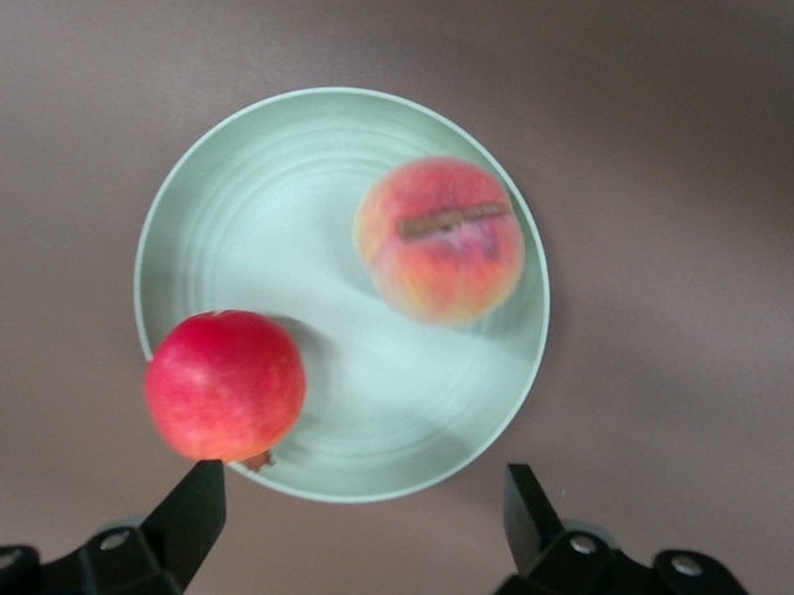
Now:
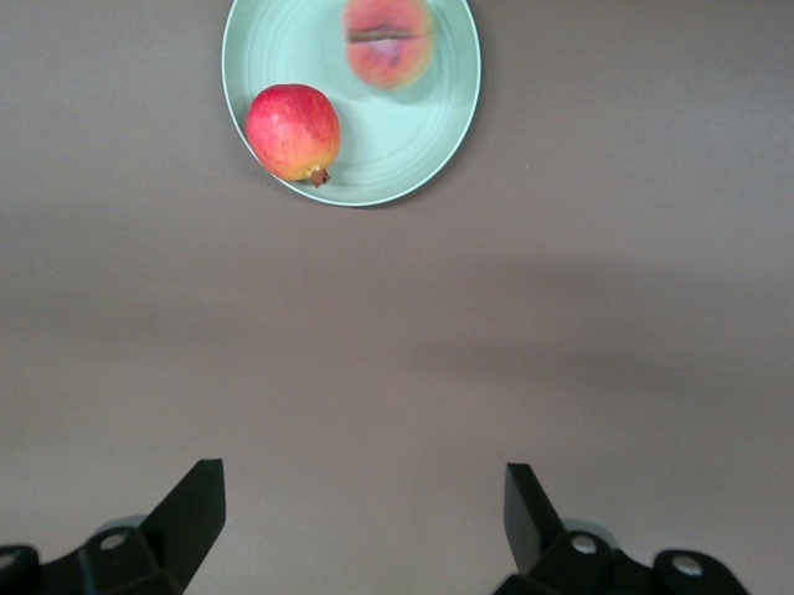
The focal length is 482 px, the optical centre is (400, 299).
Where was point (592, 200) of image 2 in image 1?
hidden
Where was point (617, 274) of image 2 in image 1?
out of view
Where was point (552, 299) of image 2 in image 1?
out of view
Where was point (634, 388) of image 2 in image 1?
out of view
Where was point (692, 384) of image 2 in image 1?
out of view
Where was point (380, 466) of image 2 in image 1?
out of view
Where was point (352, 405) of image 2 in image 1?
out of view
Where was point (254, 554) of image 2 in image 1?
out of view
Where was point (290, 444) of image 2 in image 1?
out of view
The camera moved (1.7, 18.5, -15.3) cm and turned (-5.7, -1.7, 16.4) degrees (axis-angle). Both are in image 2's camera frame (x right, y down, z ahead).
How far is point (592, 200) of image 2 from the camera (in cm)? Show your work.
In image 1: hidden, so can't triangulate
Estimated depth ≈ 46.2 cm
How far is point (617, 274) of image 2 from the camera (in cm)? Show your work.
In image 1: out of view, so can't triangulate
Estimated depth ≈ 47.9 cm
